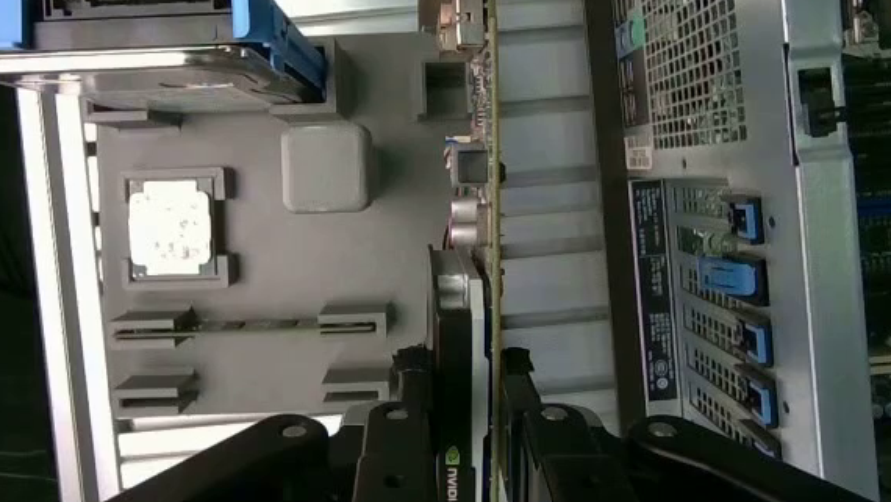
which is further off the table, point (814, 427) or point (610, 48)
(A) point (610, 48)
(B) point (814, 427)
B

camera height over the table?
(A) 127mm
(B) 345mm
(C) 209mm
B

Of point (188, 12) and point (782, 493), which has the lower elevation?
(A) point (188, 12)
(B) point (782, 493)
A

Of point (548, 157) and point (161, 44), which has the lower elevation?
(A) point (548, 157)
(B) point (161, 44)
A

